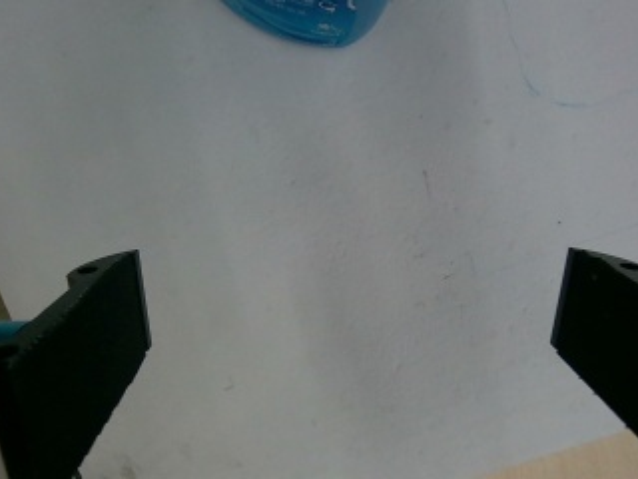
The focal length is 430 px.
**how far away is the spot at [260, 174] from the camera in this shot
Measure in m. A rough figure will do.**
0.22 m or so.

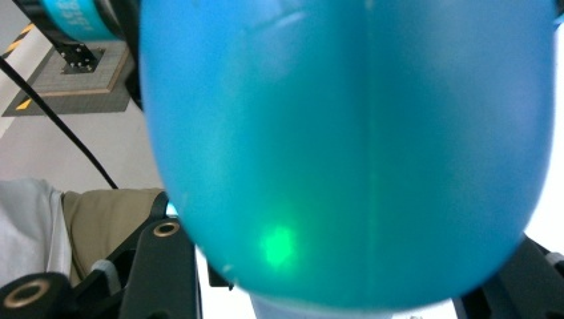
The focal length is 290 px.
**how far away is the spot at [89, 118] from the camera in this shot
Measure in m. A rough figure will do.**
1.23 m or so.

